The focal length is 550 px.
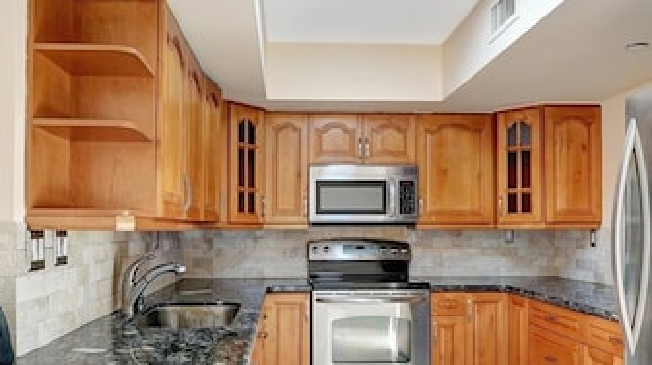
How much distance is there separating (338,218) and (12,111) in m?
2.43

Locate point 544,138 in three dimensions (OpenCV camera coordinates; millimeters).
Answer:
(1413, -274, 3607)

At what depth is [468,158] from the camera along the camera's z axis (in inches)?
153

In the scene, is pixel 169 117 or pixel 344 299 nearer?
pixel 169 117

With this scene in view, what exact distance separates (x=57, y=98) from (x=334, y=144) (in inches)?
88.4

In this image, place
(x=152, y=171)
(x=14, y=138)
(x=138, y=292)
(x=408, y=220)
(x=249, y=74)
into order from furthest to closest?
(x=408, y=220) → (x=249, y=74) → (x=138, y=292) → (x=152, y=171) → (x=14, y=138)

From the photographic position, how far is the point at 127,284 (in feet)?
8.26

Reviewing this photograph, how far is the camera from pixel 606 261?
3.40 meters

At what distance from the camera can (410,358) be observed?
135 inches

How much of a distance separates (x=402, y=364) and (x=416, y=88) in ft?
5.72

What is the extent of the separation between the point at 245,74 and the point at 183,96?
715 mm

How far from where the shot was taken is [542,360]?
3.09m

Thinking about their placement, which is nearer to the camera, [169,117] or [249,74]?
[169,117]

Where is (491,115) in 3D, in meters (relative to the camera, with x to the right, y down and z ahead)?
(1.16, -0.46, 3.89)

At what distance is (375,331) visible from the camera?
344 centimetres

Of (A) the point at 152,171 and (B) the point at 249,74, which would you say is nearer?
(A) the point at 152,171

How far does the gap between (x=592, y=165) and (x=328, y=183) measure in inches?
67.2

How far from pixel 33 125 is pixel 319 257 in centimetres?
259

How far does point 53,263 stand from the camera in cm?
176

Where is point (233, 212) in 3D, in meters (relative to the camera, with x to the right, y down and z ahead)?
(-0.62, 0.21, 3.62)

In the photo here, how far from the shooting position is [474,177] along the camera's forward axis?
387 centimetres

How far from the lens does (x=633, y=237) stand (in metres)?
1.74

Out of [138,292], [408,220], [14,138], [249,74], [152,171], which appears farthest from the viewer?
[408,220]
